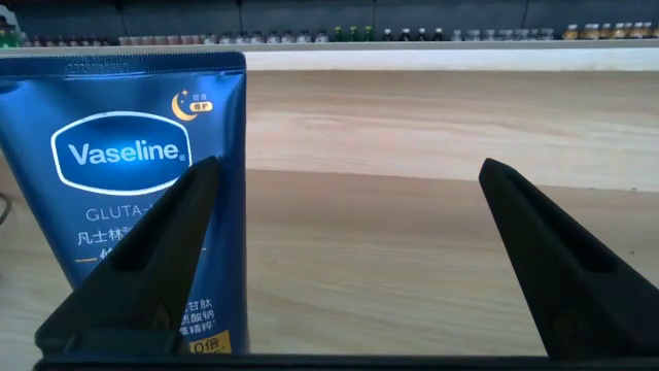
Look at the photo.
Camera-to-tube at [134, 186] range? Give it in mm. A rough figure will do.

About 131 millimeters.

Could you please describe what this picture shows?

A blue Vaseline tube stands at the left on a light wood-grain surface, with black gripper fingers in the foreground and a row of small bottles along the top in the background.

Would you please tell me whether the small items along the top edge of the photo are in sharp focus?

No, they look slightly blurry.

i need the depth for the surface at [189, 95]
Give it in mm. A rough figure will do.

About 123 millimeters.

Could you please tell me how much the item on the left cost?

Sorry, the price can't be determined from this photo.

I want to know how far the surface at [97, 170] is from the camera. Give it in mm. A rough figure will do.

About 127 millimeters.

